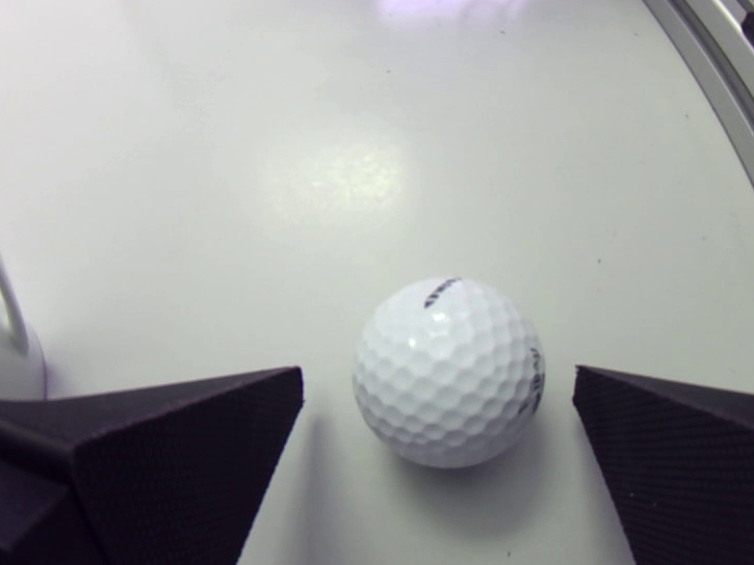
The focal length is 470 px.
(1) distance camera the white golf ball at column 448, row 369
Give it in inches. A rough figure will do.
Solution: 3in
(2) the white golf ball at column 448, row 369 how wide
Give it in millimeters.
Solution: 40mm
